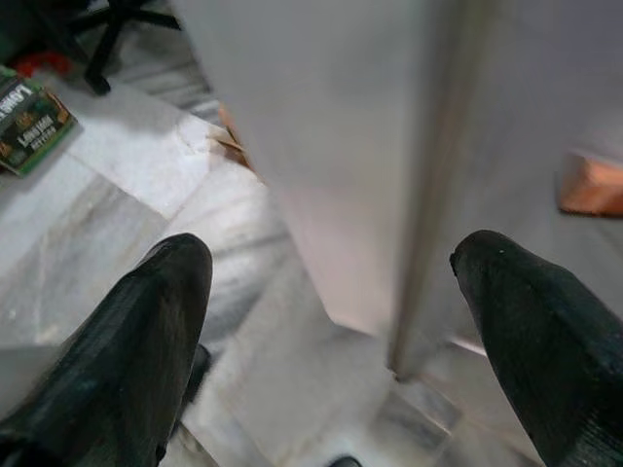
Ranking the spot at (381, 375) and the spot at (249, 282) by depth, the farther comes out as the spot at (249, 282).
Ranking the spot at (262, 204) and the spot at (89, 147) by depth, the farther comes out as the spot at (89, 147).
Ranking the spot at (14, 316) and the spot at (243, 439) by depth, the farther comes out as the spot at (14, 316).
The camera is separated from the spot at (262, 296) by 811 mm.
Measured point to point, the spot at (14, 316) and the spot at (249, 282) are 562 mm apart.
